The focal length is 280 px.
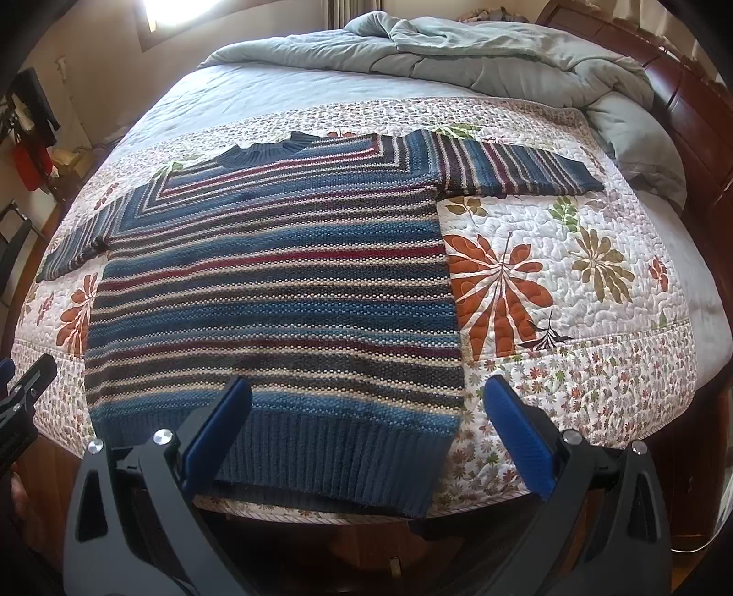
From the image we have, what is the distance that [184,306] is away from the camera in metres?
0.286

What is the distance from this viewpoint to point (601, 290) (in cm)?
28.8

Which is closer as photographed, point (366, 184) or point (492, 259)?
point (492, 259)

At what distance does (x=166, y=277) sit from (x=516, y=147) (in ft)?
2.086

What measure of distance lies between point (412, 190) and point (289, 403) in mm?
295

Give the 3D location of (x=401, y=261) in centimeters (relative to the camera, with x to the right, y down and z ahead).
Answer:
(3.7, -4.4, 30.4)

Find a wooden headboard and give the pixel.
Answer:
[687,105]

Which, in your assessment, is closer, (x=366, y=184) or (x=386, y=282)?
(x=386, y=282)

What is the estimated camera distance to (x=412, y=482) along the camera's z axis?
8.15 inches

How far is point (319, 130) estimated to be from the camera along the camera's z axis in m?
0.495

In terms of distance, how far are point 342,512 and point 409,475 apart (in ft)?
0.239

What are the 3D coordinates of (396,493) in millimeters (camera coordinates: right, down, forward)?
(25, 166, 203)

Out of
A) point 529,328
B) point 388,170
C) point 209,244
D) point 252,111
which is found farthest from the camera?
point 252,111

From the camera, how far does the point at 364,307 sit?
0.928ft

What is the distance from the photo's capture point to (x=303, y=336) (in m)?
0.273

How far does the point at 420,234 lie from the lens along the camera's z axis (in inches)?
12.50

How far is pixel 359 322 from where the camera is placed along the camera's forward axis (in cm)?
27.7

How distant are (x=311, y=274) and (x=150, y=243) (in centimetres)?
28.2

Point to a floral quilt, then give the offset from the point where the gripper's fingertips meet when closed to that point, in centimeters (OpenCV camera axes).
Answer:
(550, 275), offset (22.9, -7.0, 17.1)
